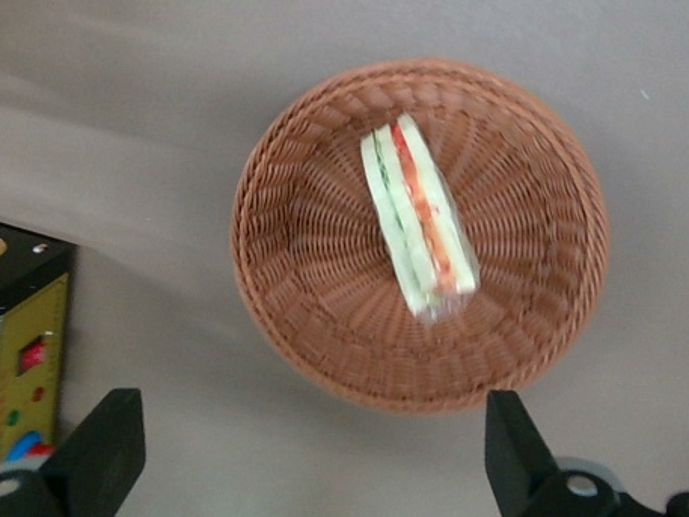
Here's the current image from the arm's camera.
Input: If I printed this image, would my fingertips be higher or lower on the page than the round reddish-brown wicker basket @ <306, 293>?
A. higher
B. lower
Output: B
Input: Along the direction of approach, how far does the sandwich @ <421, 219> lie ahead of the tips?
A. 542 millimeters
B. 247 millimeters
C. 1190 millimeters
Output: B
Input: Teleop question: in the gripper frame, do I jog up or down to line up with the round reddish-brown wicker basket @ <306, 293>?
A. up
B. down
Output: B
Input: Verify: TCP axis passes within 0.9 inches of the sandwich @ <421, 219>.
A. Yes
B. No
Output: B
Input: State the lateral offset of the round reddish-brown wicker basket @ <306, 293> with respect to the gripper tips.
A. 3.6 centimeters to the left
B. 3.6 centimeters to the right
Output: A
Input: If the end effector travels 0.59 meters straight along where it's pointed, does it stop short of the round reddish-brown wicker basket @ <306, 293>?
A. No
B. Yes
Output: A
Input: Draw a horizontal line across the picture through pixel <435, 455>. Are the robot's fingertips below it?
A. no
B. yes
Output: A
